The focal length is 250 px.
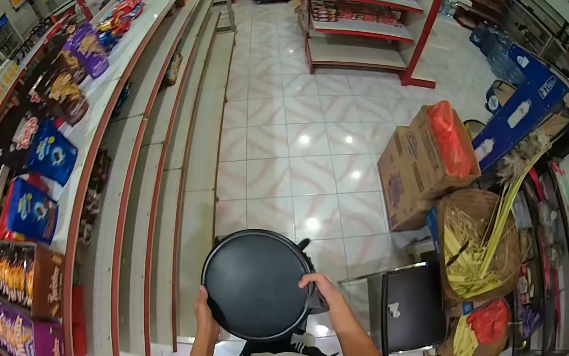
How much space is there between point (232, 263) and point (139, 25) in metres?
1.043

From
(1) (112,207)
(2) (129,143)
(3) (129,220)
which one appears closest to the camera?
(1) (112,207)

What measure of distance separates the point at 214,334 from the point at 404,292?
0.829 meters

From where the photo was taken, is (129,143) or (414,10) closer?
(129,143)

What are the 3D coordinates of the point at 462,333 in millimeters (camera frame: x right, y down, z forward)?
(942, 779, 882)

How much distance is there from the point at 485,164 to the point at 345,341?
3.222 feet

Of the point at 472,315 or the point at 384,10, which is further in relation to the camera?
the point at 384,10

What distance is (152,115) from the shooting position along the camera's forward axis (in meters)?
1.055

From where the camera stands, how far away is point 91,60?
24.03 inches

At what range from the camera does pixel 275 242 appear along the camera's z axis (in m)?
0.594

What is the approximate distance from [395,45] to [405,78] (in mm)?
386

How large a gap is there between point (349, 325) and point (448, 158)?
2.548 ft

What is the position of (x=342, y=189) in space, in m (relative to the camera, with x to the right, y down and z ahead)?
(0.365, 0.068, 1.572)

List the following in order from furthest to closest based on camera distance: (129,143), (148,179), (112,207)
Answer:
1. (148,179)
2. (129,143)
3. (112,207)

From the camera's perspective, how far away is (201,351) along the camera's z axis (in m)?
0.445

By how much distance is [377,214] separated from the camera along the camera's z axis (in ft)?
4.885

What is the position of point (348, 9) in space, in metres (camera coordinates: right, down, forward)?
(0.538, -1.450, 1.754)

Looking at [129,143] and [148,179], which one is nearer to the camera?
[129,143]

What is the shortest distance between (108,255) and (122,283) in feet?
0.724

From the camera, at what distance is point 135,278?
749mm

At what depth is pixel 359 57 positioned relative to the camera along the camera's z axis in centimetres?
205.5

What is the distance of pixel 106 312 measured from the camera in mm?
520

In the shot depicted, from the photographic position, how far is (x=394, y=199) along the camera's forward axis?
1.407 metres
